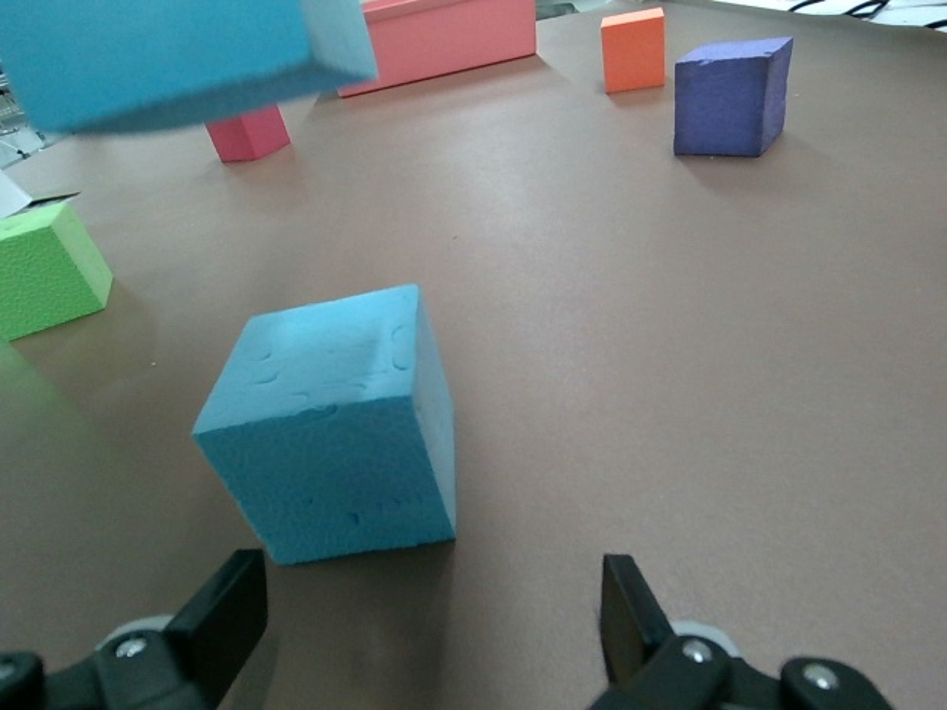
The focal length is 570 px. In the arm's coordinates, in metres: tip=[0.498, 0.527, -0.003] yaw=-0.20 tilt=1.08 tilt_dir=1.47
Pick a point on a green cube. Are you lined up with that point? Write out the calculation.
Green cube: pixel (52, 274)
Where the gripper would land if it went straight down: (446, 584)
Offset right in the picture ≈ -0.261 m
Offset up in the picture ≈ 0.234 m
Picture right, in the arm's axes = (cos(yaw), sin(yaw)) = (cos(-0.20), sin(-0.20)) = (0.980, -0.199)
Picture up, in the arm's axes = (-sin(yaw), cos(yaw)) = (0.199, 0.980)
Move = offset right × picture right + offset up × picture up = -0.261 × (0.980, -0.199) + 0.234 × (0.199, 0.980) = (-0.209, 0.281) m
Target = tip + move = (0.498, 0.527) + (-0.209, 0.281) = (0.289, 0.808) m
Distance to move = √((-0.209)² + 0.281²) = 0.350 m
Lined up (within 0.02 m)? 0.350 ≥ 0.02, so no
